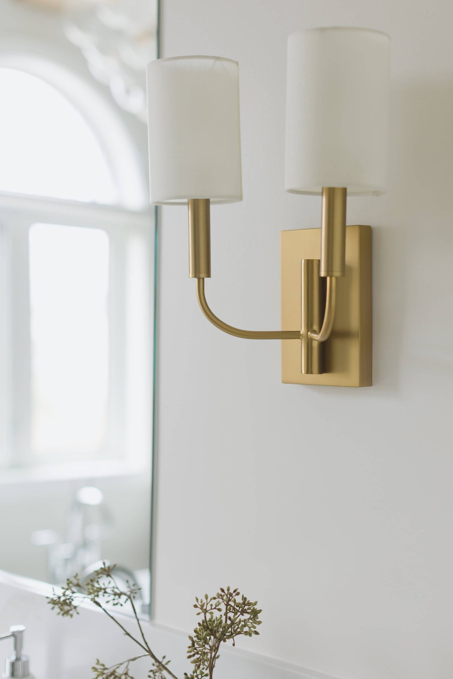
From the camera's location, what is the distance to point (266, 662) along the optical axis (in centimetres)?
86

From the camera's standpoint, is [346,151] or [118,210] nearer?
[346,151]

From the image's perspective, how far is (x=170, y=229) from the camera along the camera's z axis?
98 centimetres

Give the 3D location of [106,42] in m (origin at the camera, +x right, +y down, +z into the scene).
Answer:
(-0.17, -0.42, 1.05)

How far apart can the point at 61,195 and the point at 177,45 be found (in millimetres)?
305

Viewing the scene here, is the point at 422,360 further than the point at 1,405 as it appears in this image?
No

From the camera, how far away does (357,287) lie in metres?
0.76

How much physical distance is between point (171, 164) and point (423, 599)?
1.66 ft

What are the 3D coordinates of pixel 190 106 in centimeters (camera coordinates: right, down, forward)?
(-4, -23, 74)

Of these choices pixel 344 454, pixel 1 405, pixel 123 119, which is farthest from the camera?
pixel 1 405

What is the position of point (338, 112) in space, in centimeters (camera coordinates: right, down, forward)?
(10, -20, 65)

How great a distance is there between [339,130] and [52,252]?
24.5 inches

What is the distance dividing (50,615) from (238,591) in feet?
1.48

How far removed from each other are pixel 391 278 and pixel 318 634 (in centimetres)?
40

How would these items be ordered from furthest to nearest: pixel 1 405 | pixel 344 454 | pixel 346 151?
pixel 1 405 → pixel 344 454 → pixel 346 151

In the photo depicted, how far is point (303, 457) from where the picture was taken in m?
0.84

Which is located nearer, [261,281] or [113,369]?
[261,281]

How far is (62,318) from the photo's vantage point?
115cm

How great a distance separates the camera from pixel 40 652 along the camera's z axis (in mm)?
1107

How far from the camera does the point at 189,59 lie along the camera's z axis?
2.41 ft

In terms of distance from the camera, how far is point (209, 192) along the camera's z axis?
2.44 feet

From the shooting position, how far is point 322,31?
644mm

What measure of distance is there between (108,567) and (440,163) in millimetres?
656
